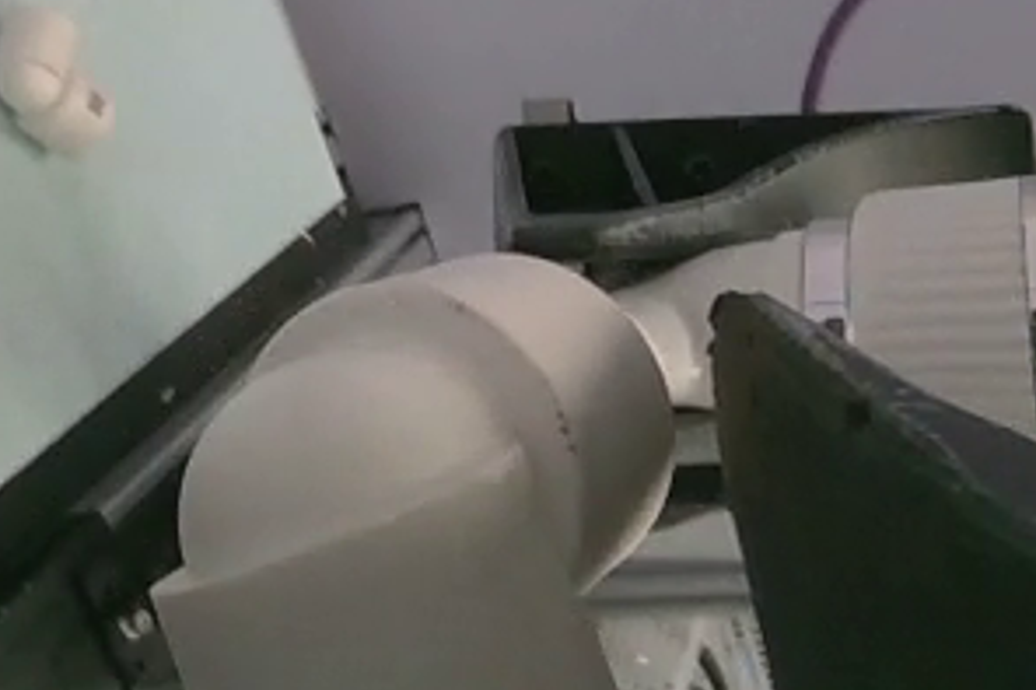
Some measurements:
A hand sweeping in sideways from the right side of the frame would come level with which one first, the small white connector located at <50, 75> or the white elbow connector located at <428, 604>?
The white elbow connector

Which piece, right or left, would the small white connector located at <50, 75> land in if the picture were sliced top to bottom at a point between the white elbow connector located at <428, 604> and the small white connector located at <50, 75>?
Left

